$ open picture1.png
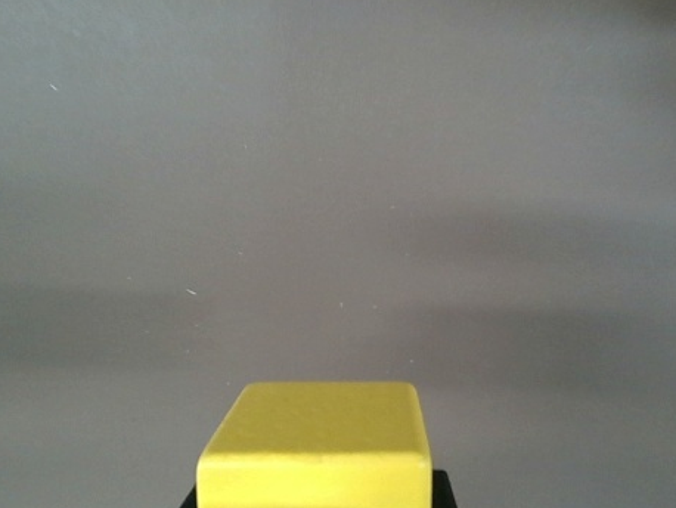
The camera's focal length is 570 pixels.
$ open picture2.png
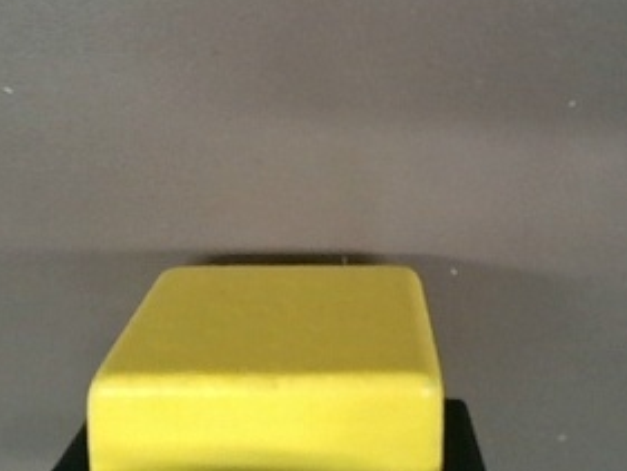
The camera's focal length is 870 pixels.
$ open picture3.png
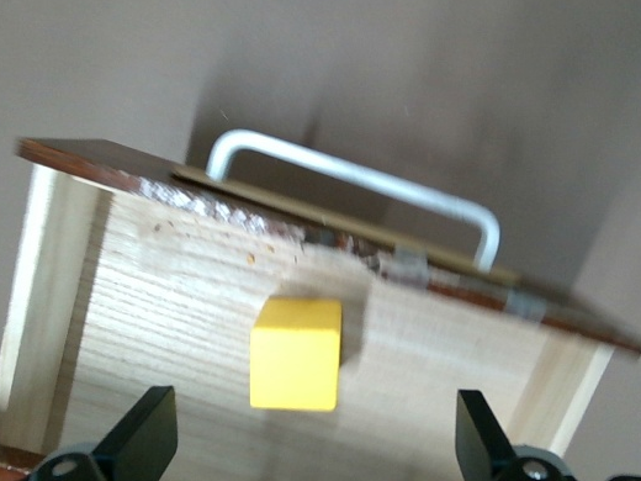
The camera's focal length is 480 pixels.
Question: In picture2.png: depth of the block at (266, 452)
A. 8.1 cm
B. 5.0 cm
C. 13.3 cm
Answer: C.

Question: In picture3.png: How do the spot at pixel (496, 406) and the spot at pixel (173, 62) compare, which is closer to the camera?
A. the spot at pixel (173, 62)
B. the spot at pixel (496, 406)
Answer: B.

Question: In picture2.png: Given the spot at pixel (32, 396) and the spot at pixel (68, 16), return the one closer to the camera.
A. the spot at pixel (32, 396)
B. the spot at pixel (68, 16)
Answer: B.

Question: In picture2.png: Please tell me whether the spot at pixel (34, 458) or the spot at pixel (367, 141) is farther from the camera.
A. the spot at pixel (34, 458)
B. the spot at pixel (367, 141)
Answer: A.

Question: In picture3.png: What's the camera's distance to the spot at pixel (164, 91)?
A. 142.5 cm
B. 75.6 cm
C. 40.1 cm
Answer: C.

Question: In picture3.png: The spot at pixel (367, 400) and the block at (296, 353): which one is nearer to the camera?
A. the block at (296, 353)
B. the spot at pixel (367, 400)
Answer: A.

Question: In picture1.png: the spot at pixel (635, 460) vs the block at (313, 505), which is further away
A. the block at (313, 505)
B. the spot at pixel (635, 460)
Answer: B.

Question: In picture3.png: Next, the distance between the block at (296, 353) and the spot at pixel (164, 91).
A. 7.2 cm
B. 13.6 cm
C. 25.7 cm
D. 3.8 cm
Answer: C.

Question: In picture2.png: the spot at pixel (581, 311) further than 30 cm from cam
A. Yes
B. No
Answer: B.

